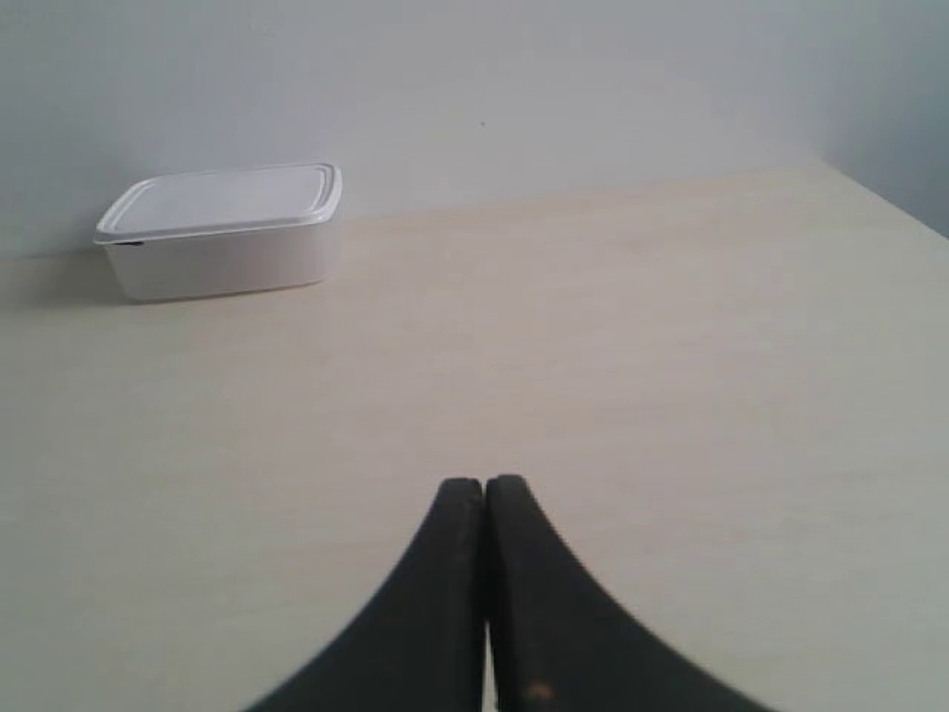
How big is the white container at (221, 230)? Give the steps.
Actual span ≈ 17.6 cm
Opposite edges: (97, 244), (332, 224)
Apparent span = √((332 − 97)² + (244 − 224)²) = 236 px
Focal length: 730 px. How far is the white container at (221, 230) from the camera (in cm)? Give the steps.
Distance from the camera = focal length × actual span ÷ apparent span = 730 × 17.6 ÷ 236 = 54.4 cm
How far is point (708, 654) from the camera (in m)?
0.300
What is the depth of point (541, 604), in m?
0.079
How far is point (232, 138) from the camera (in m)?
0.639
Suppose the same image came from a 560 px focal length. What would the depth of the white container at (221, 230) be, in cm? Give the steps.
Distance from the camera = focal length × actual span ÷ apparent span = 560 × 17.6 ÷ 236 = 41.8 cm
